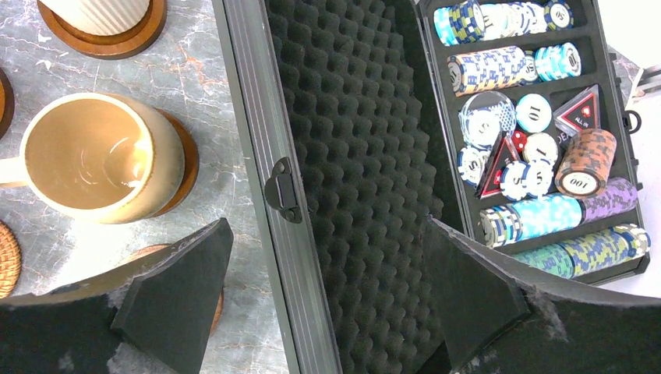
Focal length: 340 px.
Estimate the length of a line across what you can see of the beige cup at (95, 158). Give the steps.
Real size ≈ 9.0 cm
Endpoints: (71, 216), (122, 97)
Apparent size = sqrt((122 - 71)^2 + (216 - 97)^2) = 129 px
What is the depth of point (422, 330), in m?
0.273
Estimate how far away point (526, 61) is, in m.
0.359
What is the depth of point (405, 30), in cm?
32.6
